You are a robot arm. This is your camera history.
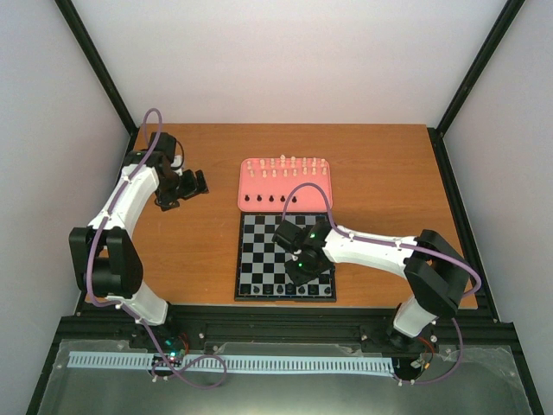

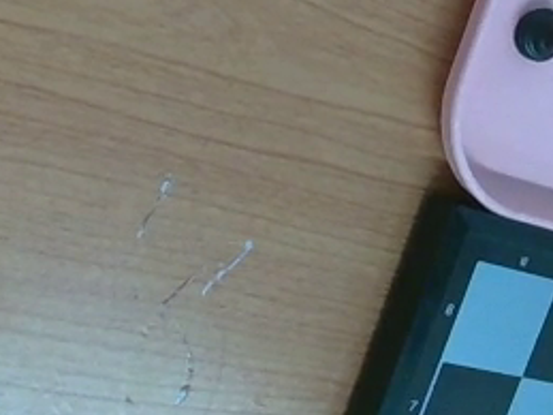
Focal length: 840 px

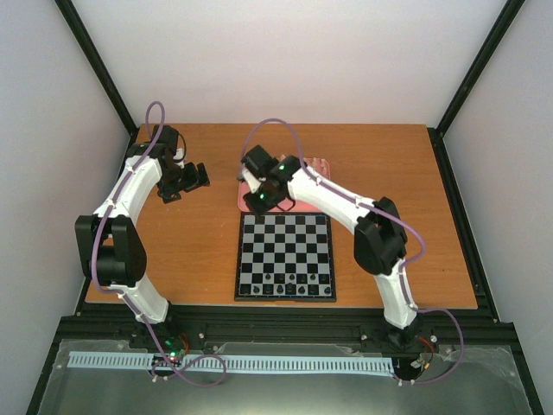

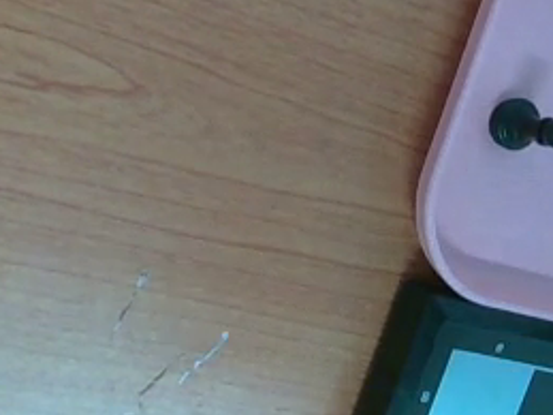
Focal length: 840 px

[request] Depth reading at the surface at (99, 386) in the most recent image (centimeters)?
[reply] 23.5 cm.
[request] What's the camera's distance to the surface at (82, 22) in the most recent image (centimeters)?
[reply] 20.7 cm.
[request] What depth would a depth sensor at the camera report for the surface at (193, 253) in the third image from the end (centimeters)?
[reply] 23.8 cm.
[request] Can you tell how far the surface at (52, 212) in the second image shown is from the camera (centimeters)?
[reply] 21.7 cm.
